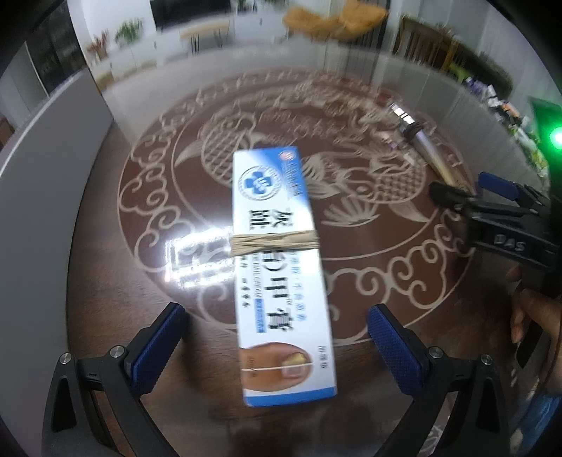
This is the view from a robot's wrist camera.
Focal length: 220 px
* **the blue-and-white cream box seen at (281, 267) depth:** 9.3 cm
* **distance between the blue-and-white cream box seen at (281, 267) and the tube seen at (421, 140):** 17.9 cm
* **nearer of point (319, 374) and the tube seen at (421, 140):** Point (319, 374)
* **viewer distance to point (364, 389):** 9.2 cm
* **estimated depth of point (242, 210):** 10.4 cm
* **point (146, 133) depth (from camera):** 17.5 cm
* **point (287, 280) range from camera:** 9.1 cm
